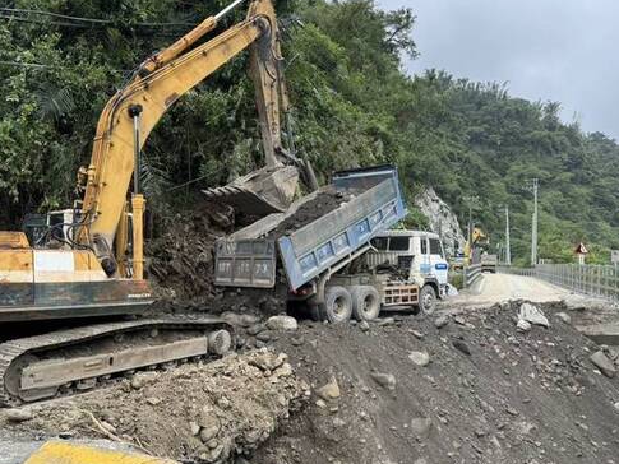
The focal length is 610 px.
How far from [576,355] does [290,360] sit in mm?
6424

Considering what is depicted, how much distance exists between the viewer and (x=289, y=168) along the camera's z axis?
11.9 metres

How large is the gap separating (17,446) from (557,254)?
69917 millimetres

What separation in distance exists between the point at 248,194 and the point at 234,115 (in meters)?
4.01

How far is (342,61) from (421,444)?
23484 millimetres

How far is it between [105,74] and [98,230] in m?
6.26

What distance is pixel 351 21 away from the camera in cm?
3657

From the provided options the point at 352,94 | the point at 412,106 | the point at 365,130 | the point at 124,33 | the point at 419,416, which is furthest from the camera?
the point at 412,106

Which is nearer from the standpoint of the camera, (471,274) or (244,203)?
(244,203)

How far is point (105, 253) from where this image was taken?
8.06 meters

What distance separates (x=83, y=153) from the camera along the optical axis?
42.1 feet

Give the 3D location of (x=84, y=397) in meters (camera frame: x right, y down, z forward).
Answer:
(-2.49, 1.83, 6.66)

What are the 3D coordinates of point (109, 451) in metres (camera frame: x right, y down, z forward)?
(-1.31, 1.44, 3.92)

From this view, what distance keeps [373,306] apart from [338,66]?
17.9m

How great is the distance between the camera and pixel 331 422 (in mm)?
7686

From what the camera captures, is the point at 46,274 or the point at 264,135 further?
the point at 264,135

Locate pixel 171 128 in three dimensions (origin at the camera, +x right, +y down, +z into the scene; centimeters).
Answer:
(-334, -252, 1465)

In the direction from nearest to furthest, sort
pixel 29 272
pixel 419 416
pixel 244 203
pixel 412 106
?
pixel 29 272
pixel 419 416
pixel 244 203
pixel 412 106

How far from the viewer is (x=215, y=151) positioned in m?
14.9

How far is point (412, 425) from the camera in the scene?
8.05 metres

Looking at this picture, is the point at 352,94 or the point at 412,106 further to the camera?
the point at 412,106

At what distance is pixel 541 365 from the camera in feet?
36.5

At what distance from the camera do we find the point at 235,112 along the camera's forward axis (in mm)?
14777
